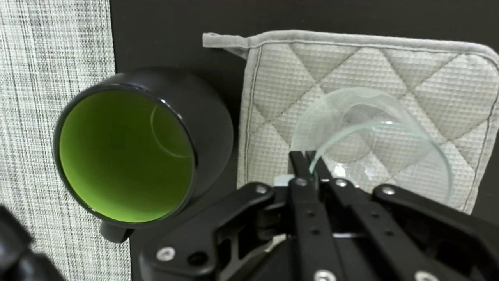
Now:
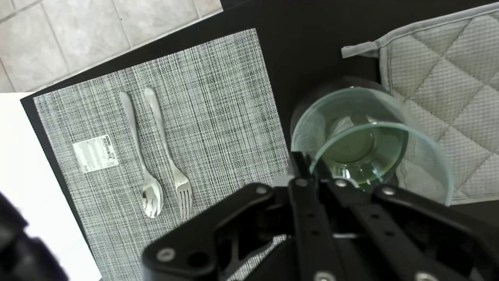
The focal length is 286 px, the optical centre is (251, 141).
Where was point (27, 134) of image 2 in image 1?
out of view
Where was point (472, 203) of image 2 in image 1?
hidden
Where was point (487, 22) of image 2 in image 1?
[374, 58]
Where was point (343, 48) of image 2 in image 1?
[206, 34]
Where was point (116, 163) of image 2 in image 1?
out of view
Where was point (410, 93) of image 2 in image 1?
[272, 116]
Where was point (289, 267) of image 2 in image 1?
on the gripper
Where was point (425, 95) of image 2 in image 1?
[287, 124]
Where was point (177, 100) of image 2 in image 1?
out of view
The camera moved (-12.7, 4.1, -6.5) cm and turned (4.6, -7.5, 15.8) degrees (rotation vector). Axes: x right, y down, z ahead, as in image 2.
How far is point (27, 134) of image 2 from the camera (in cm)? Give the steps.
Same point in image 1: out of view, so can't triangulate
Estimated depth ≈ 97.2 cm
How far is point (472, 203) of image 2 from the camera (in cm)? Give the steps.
Same point in image 1: hidden, so can't triangulate
Estimated depth ≈ 33.0 cm
